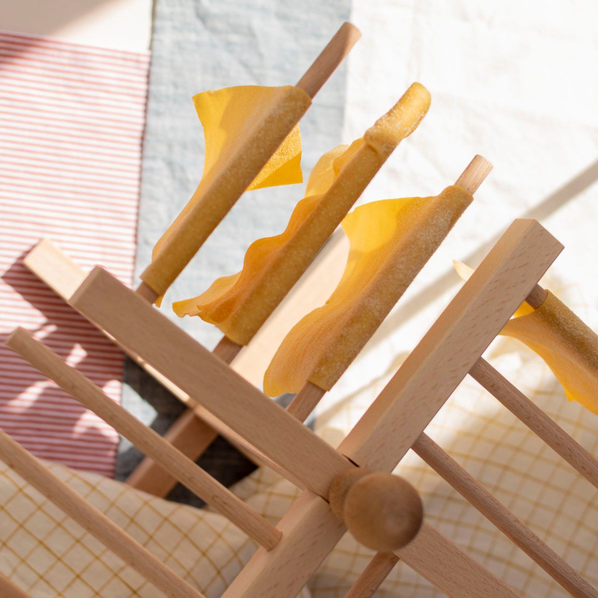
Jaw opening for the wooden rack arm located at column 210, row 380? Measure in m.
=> 0.021 m
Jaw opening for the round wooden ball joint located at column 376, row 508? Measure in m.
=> 0.035 m
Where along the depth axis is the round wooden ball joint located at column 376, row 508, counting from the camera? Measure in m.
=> 0.489 m
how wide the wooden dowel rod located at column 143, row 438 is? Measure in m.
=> 0.010 m
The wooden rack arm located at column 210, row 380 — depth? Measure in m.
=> 0.485 m
